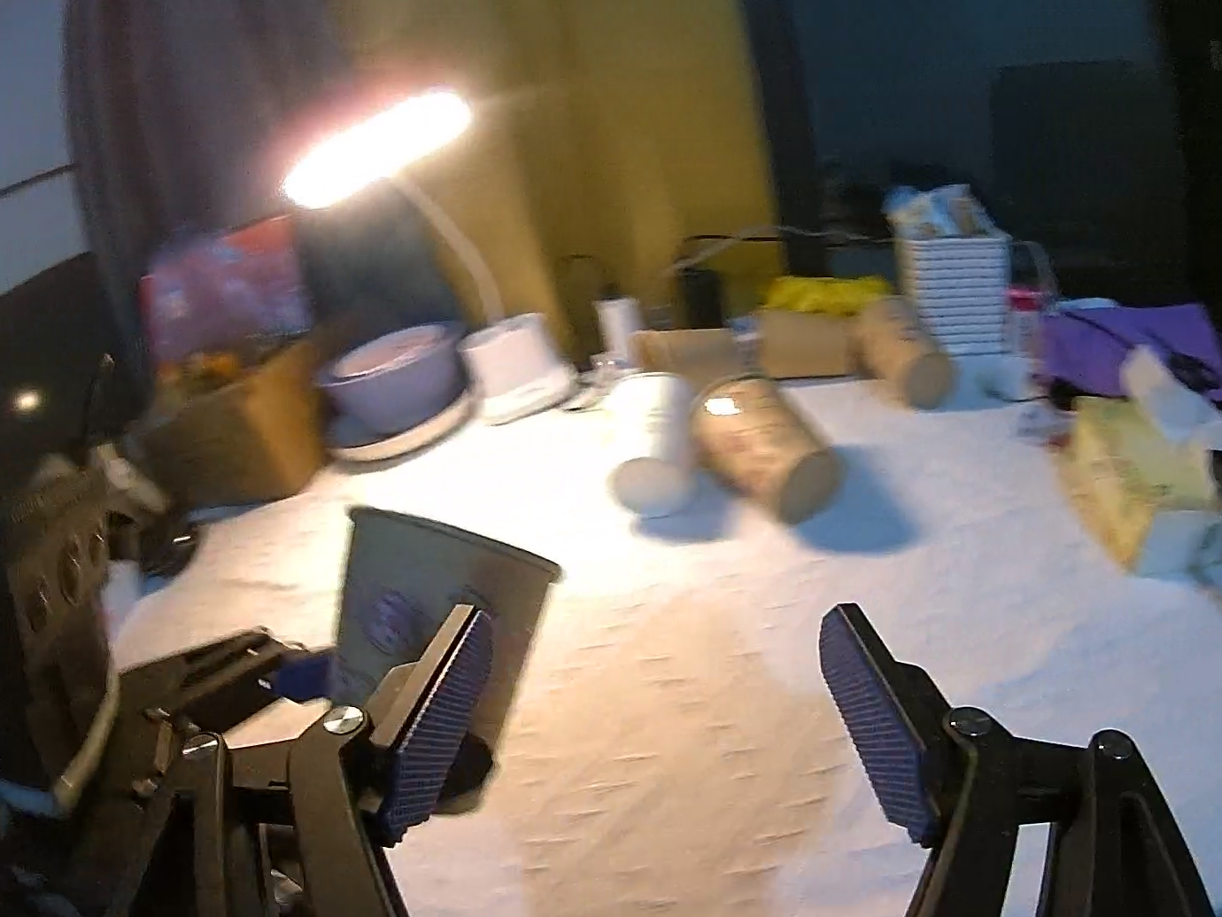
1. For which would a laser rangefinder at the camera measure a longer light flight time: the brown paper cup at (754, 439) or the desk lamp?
the desk lamp
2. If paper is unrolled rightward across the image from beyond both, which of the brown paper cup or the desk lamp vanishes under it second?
the brown paper cup
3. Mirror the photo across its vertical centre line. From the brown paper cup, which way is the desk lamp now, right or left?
right
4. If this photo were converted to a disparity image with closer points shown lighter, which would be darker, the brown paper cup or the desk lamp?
the desk lamp
